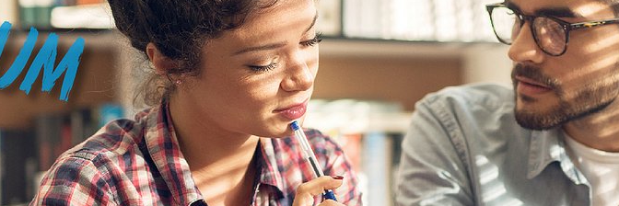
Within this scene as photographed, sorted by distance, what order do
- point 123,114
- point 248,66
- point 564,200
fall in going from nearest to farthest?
point 248,66
point 564,200
point 123,114

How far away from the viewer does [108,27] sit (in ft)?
7.23

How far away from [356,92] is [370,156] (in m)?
0.30

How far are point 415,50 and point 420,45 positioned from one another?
0.10 m

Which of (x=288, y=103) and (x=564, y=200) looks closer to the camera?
(x=288, y=103)

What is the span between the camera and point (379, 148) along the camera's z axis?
7.69ft

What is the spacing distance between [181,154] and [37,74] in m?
1.31

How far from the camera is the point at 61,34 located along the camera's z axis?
2.25 metres

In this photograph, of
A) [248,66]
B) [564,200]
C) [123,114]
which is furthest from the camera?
[123,114]

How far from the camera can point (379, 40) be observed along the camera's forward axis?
2.28 m

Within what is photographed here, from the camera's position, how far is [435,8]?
2.34 m

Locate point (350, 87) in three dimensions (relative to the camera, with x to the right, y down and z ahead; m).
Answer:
(0.10, -0.04, 2.60)

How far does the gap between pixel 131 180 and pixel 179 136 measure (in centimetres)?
10

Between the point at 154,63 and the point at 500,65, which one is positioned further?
the point at 500,65

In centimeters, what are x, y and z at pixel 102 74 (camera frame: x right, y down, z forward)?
(-47, -6, 250)

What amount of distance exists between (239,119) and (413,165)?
331 mm

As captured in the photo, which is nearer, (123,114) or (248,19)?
(248,19)

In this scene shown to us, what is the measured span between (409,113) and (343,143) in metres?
0.27

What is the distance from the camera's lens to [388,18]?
232 cm

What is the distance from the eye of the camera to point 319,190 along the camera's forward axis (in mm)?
1128

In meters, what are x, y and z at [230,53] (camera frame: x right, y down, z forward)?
(-0.08, -0.05, 1.16)

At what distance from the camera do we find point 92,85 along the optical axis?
2.50 m

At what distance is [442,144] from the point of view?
1407 millimetres
